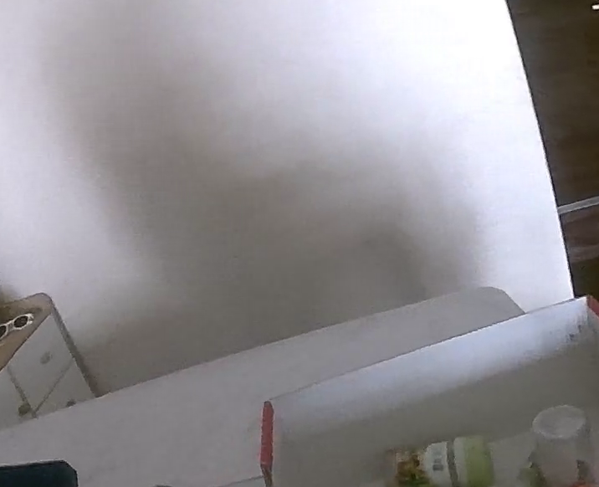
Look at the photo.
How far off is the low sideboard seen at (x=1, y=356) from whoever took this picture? 1.18 m
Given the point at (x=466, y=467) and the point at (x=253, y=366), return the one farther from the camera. the point at (x=253, y=366)
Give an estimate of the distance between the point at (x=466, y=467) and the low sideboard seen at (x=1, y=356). 1.08 m
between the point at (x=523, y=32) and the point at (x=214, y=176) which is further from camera the point at (x=523, y=32)
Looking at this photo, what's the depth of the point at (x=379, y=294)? 1.40 m
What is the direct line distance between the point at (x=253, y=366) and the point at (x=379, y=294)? 0.69 m
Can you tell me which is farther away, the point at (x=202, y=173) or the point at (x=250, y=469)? the point at (x=202, y=173)
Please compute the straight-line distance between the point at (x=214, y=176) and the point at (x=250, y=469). 0.87 m
